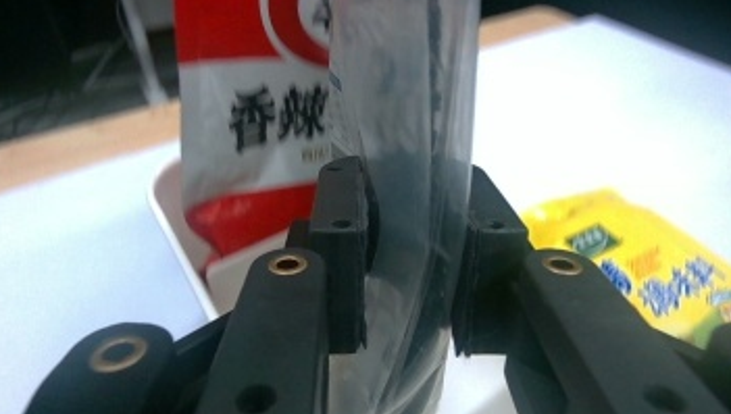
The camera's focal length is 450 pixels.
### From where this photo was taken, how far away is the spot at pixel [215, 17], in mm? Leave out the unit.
155

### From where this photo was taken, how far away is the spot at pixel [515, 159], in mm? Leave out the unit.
373

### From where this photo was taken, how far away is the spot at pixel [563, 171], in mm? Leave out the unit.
364

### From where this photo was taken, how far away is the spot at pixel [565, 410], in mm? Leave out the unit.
61

